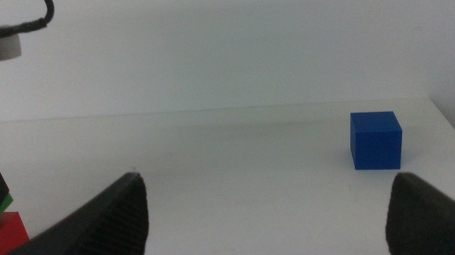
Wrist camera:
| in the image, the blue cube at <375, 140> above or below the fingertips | above |
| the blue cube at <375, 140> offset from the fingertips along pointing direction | 30.1 centimetres |
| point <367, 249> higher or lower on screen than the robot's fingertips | lower |
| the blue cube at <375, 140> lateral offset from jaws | 13.6 centimetres to the right |
